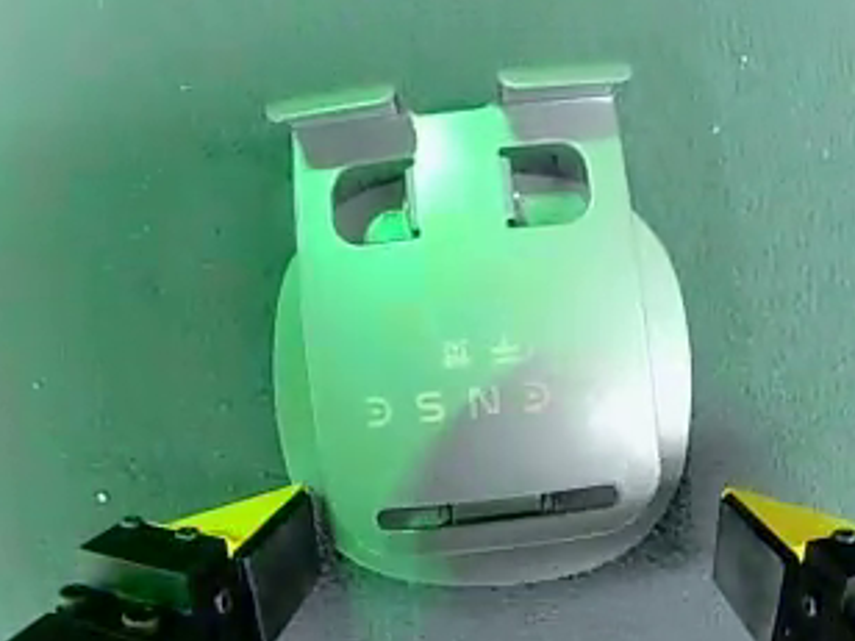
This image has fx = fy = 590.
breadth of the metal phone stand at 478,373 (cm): 8.3
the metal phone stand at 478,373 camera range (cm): 9.5
